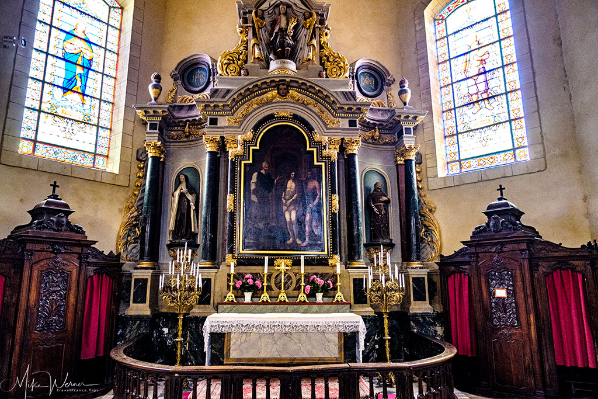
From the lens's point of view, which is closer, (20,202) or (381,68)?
(20,202)

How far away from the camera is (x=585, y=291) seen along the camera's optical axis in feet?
21.0

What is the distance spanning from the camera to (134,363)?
450 cm

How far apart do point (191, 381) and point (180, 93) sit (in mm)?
6915

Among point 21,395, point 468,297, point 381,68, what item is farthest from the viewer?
point 381,68

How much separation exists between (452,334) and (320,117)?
5.29 meters

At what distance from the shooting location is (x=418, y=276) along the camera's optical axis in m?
8.68

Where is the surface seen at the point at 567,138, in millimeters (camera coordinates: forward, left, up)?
(7887, -5263, 1191)

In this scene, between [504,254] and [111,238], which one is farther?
[111,238]

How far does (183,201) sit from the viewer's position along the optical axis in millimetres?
9172

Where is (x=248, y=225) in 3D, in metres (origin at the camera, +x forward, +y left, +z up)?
(8.50, 1.07, -0.54)

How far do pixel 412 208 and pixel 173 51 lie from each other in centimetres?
748

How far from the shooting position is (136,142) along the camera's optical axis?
32.5ft

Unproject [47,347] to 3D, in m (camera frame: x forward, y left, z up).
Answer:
(6.49, 4.06, -2.39)

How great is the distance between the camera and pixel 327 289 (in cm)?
816

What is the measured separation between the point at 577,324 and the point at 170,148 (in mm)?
8912

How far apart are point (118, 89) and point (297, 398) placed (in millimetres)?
8909

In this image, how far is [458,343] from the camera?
307 inches

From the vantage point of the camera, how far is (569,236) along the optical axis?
302 inches

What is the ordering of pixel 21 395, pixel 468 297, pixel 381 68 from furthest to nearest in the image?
pixel 381 68 > pixel 468 297 > pixel 21 395

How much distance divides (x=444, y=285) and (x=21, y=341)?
7.56 m

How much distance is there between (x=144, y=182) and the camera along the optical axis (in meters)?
9.55

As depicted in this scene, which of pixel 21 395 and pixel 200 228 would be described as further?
pixel 200 228
